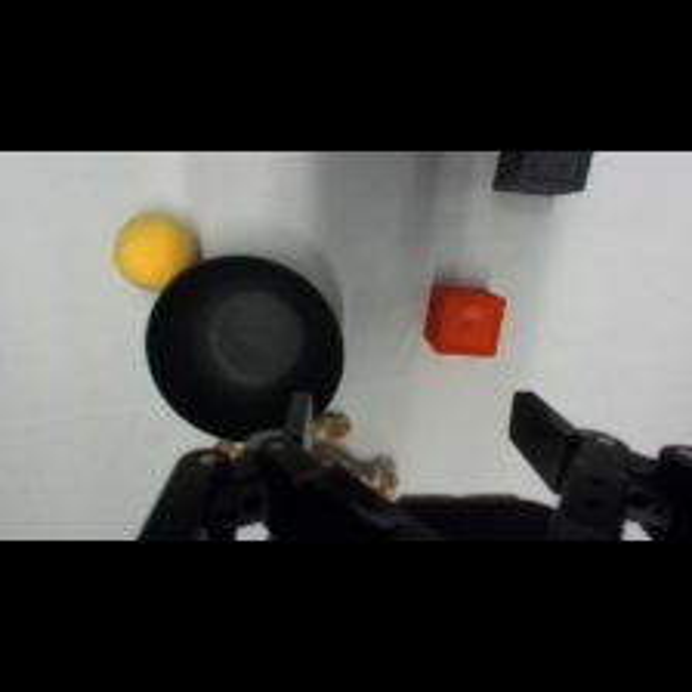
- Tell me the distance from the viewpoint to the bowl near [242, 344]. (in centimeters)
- 38.5 cm
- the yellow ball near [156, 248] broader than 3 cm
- yes
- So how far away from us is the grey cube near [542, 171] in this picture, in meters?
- 0.293 m
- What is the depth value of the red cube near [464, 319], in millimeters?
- 334 mm
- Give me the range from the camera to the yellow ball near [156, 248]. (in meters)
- 0.310 m
